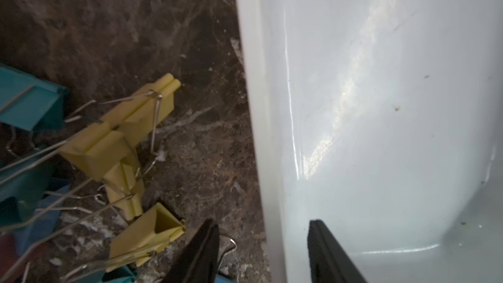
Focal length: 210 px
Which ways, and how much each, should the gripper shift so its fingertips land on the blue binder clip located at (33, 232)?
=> Using the gripper's own axes, the move from the fingertips to the blue binder clip located at (33, 232) is 15.5 centimeters to the left, 4.3 centimeters down and 2.9 centimeters forward.
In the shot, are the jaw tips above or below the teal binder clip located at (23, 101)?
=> The jaw tips appear below the teal binder clip located at (23, 101) in the shot.
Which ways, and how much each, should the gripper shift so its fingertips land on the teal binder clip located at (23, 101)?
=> Using the gripper's own axes, the move from the fingertips to the teal binder clip located at (23, 101) is 12.9 centimeters to the left, 4.3 centimeters up and 4.0 centimeters forward.
